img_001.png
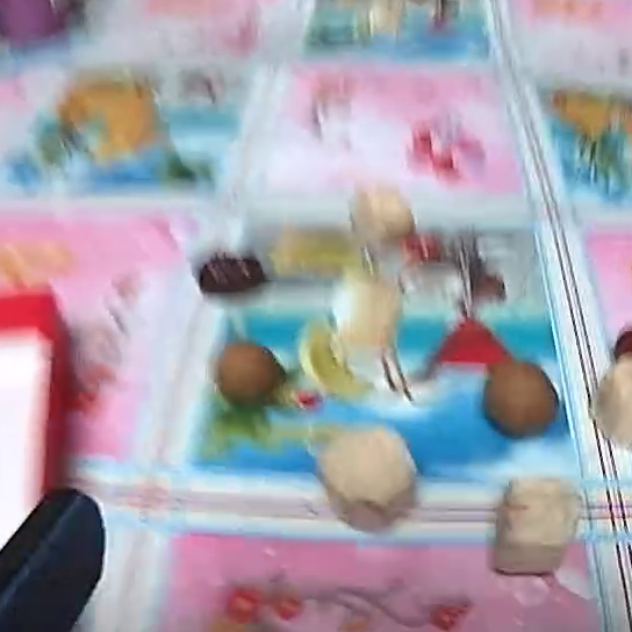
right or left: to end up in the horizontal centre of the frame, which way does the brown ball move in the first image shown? Left.
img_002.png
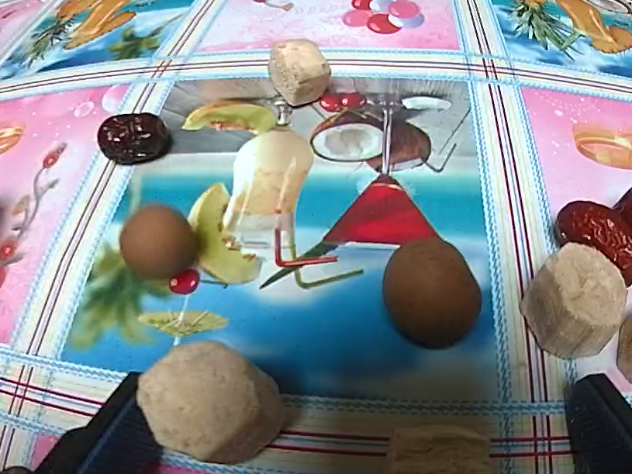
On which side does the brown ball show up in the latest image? Right.
